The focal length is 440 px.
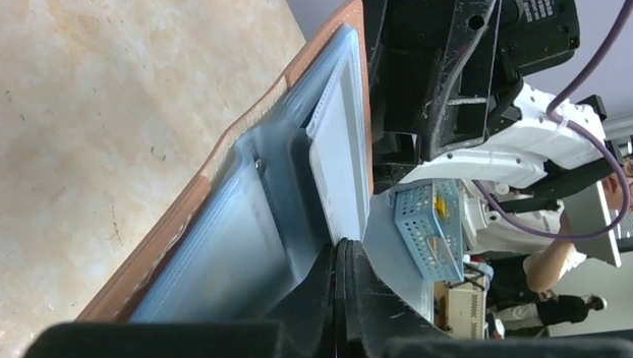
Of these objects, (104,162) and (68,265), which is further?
(104,162)

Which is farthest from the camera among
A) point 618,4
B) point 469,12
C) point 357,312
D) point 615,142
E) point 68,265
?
point 615,142

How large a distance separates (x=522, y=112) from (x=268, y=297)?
14.28 inches

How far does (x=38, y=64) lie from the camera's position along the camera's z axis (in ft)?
0.962

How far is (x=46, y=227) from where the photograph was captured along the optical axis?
0.270 m

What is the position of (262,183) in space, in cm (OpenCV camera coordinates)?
(-1.4, 0.1, 11.4)

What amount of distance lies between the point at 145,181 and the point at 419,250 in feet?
2.153

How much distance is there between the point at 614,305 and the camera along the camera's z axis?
12.612 feet

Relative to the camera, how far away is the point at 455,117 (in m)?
0.247

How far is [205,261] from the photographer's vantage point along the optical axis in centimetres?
9.4

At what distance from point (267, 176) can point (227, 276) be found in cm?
2.7

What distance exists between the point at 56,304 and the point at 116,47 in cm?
19.9

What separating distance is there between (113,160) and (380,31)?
0.693 feet

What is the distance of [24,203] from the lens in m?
0.263

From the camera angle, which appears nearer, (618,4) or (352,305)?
(352,305)

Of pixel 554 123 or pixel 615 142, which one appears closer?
pixel 554 123

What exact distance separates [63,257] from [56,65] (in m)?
0.129

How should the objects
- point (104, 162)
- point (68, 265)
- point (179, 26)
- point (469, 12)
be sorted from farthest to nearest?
point (179, 26) → point (104, 162) → point (68, 265) → point (469, 12)

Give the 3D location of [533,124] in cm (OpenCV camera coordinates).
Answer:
(21.1, -5.3, 41.4)

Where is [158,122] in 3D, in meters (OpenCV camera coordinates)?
(-0.131, -0.047, 0.375)

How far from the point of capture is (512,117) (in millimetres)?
388

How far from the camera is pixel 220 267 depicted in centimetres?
10.0

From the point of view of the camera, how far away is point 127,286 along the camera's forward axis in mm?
84
